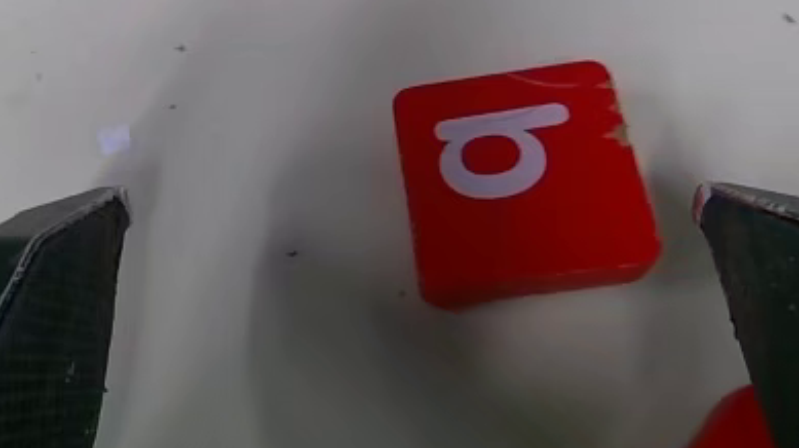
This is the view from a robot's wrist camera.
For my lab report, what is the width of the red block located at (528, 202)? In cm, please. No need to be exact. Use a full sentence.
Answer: The red block located at (528, 202) measures 3 cm across.
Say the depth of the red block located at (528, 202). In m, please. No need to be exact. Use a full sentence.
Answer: The depth of the red block located at (528, 202) is 0.10 m.
